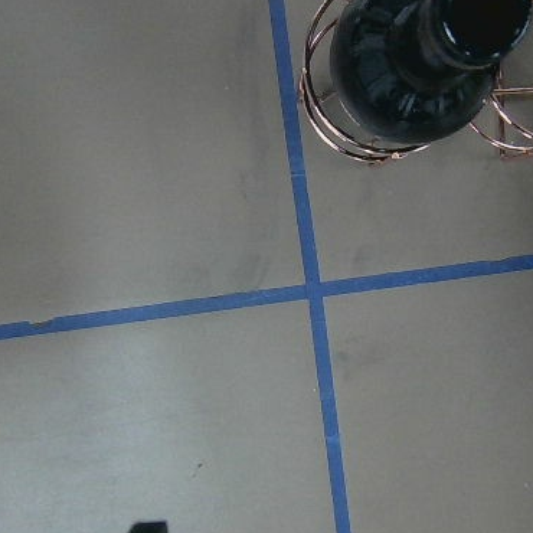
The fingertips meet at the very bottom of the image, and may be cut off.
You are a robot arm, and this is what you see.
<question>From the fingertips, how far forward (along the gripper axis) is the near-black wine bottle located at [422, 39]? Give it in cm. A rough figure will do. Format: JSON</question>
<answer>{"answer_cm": 6}</answer>
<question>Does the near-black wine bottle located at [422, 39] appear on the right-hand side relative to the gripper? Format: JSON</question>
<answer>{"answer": true}</answer>
